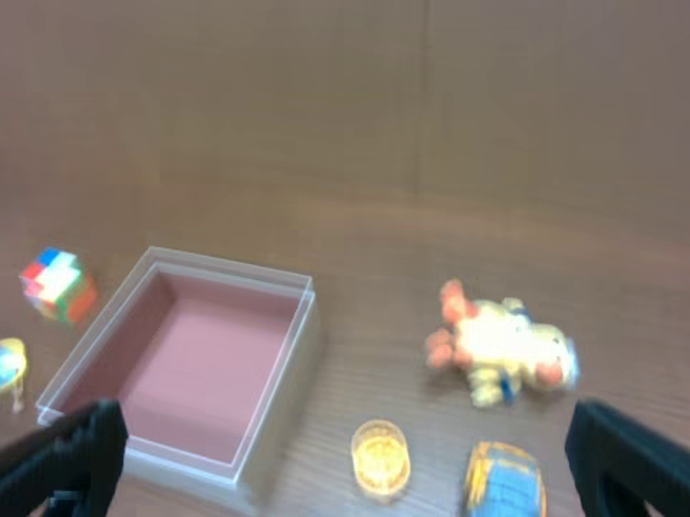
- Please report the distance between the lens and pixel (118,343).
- Looks like 47.8 centimeters.
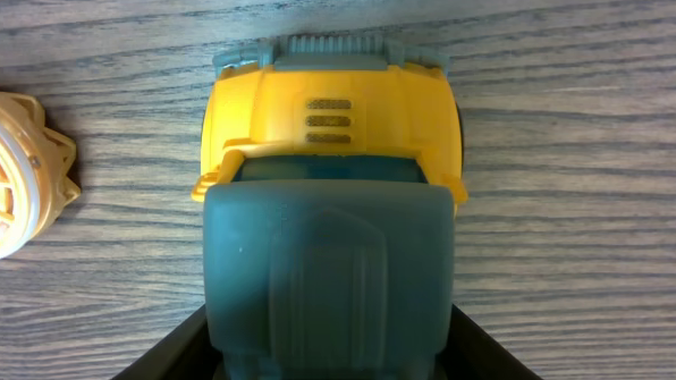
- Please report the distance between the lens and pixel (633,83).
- Looks like 11.2 centimeters.
